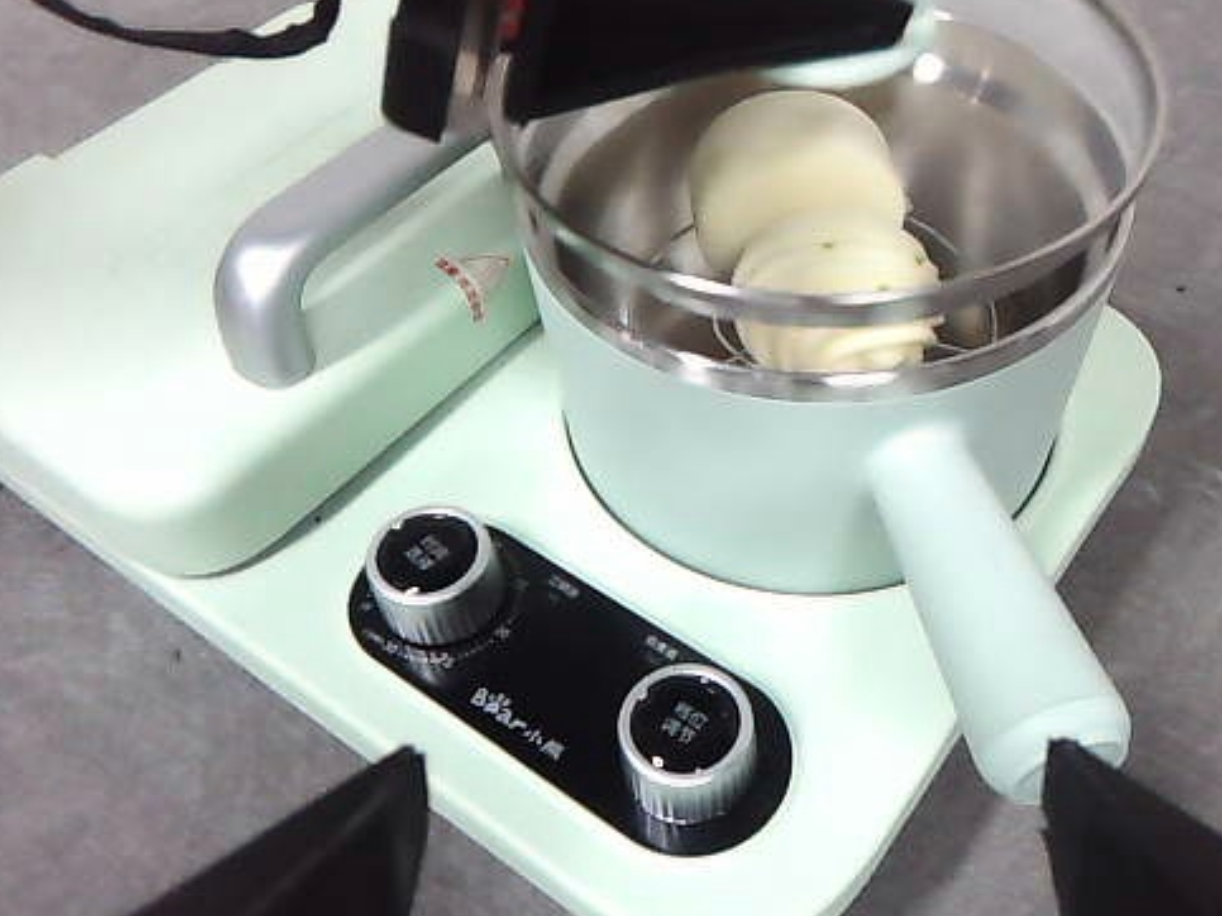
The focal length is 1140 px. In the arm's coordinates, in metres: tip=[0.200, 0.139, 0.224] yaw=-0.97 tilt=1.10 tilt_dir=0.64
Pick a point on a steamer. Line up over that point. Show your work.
Steamer: at (737, 499)
Where the gripper would land: below the image
Error right in the image ~ -0.006 m
Error up in the image ~ 0.130 m
Image right, in the arm's axes = (cos(yaw), sin(yaw)) = (cos(-0.97), sin(-0.97)) = (0.565, -0.825)
Image up, in the arm's axes = (-sin(yaw), cos(yaw)) = (0.825, 0.565)
Move = error right * image right + error up * image up = -0.006 * (0.565, -0.825) + 0.130 * (0.825, 0.565) = (0.104, 0.078) m
Target = tip + move = (0.200, 0.139) + (0.104, 0.078) = (0.304, 0.217) m
Length of the move = sqrt(0.104**2 + 0.078**2) = 0.130 m
Lined up to begin with (within 0.02 m)? 0.130 >= 0.02, so no
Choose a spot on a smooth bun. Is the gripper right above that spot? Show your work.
Smooth bun: at (785, 165)
Where the gripper would land: below the image
Error right in the image ~ 0.009 m
Error up in the image ~ 0.222 m
Image right, in the arm's axes = (cos(yaw), sin(yaw)) = (cos(-0.97), sin(-0.97)) = (0.565, -0.825)
Image up, in the arm's axes = (-sin(yaw), cos(yaw)) = (0.825, 0.565)
Move = error right * image right + error up * image up = 0.009 * (0.565, -0.825) + 0.222 * (0.825, 0.565) = (0.188, 0.118) m
Target = tip + move = (0.200, 0.139) + (0.188, 0.118) = (0.388, 0.257) m
Length of the move = sqrt(0.188**2 + 0.118**2) = 0.222 m
Lined up (within 0.02 m)? 0.222 >= 0.02, so no
